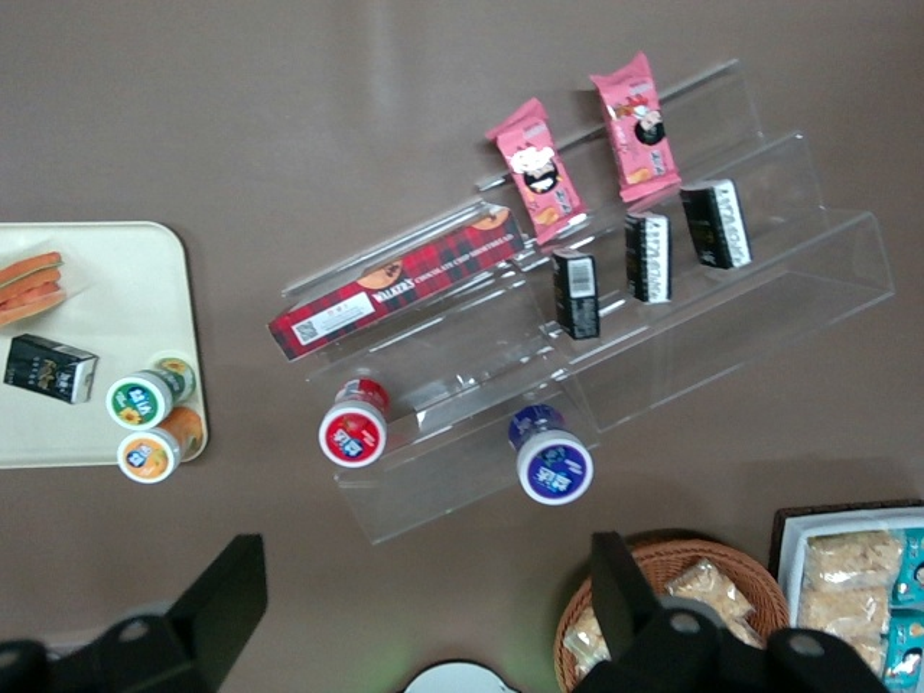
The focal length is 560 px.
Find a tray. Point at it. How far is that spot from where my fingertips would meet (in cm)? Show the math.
Where the fingertips would meet: pixel (433, 538), depth ≈ 15.5 cm
Tray: pixel (101, 260), depth ≈ 57.2 cm
Ahead = object depth − fingertip depth = 57.2 − 15.5 = 41.7 cm
Right of the fingertips ≈ -37.1 cm
Down from the fingertips ≈ -14.4 cm
Distance = √(ahead² + right² + down²) = √(41.7² + (-37.1)² + (-14.4)²) = 57.6 cm
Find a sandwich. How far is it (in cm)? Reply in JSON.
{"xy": [29, 286], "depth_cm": 55.9}
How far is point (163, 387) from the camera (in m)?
0.534
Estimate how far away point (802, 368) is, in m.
0.655
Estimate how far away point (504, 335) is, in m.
0.618
